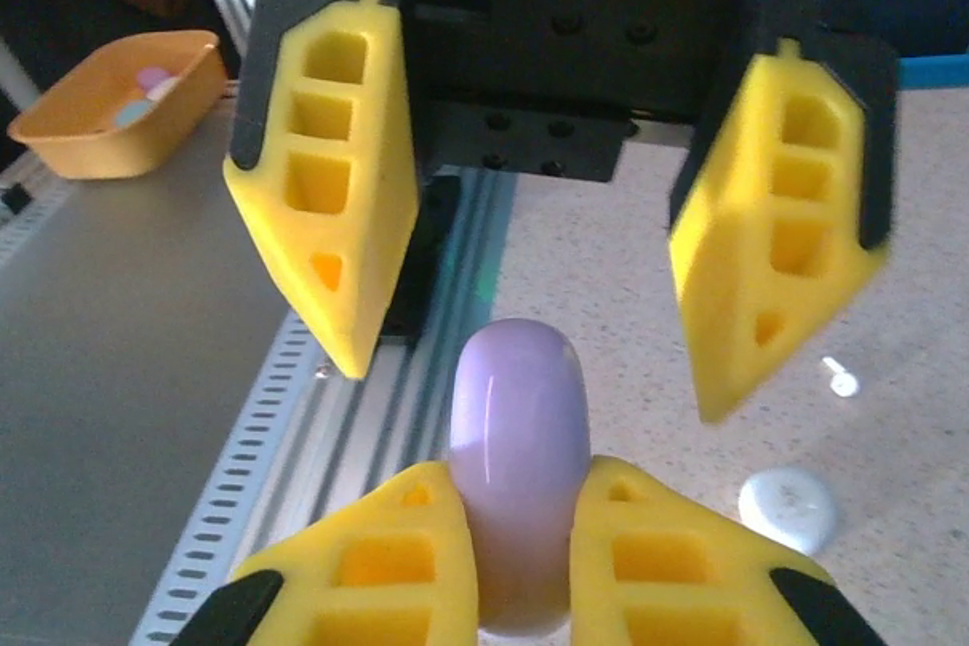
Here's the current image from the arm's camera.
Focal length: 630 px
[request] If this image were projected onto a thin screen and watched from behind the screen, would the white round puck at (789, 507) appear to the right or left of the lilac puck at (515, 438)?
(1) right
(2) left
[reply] (2)
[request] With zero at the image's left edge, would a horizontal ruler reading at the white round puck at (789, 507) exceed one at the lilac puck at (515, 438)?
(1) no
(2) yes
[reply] (2)
